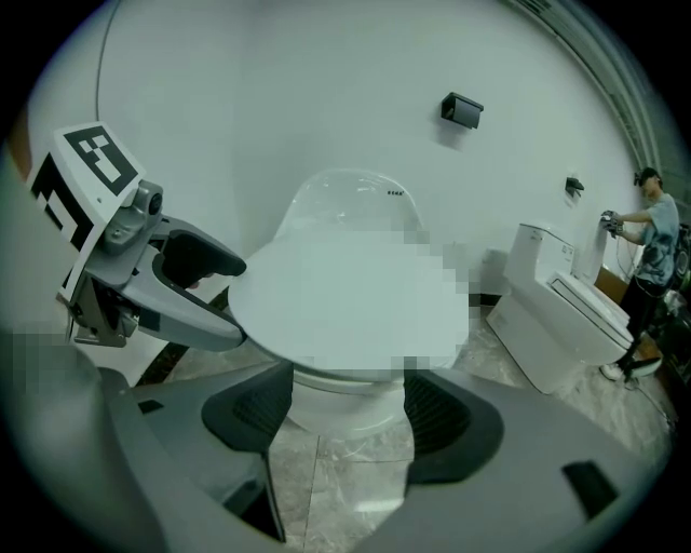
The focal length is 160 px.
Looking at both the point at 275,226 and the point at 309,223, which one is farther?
the point at 275,226

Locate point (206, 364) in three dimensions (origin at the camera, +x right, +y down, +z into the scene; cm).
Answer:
(-55.3, 34.7, 49.2)

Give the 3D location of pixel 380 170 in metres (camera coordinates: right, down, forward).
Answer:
(0.169, -0.510, 0.679)

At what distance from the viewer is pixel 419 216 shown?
1.488 ft

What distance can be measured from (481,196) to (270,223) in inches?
45.70

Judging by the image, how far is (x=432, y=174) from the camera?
2.168ft

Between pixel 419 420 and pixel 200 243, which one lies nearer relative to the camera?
pixel 419 420

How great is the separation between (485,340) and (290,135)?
142.7 centimetres

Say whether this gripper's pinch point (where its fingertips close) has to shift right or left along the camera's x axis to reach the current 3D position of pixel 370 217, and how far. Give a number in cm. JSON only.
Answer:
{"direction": "right", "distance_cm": 9.0}

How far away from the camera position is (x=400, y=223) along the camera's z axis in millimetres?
483

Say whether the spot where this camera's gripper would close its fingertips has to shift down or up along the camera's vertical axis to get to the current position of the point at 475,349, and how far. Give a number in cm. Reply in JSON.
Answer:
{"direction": "down", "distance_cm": 28.9}

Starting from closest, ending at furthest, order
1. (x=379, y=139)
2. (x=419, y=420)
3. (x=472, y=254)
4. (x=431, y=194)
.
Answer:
1. (x=419, y=420)
2. (x=379, y=139)
3. (x=431, y=194)
4. (x=472, y=254)

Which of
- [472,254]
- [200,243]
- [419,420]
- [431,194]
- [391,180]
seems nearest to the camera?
[419,420]

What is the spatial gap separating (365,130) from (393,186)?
41.8 cm

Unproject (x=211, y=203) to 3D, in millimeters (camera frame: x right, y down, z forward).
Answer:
(-650, -363, 621)

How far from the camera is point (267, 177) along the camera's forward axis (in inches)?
28.38

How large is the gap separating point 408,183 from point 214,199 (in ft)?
3.140

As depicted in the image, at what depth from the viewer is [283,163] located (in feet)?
2.251

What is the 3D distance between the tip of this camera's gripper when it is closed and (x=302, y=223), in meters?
0.439

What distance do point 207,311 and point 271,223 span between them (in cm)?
86.8

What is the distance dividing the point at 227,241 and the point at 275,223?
0.974ft

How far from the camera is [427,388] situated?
2.37 inches

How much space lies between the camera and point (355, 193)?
48.1 centimetres

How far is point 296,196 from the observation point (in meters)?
0.451

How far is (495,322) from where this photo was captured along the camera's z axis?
732 millimetres

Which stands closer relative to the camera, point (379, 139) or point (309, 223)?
point (309, 223)

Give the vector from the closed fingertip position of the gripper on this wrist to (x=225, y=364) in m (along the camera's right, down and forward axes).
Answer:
(-0.461, 0.285, 0.403)
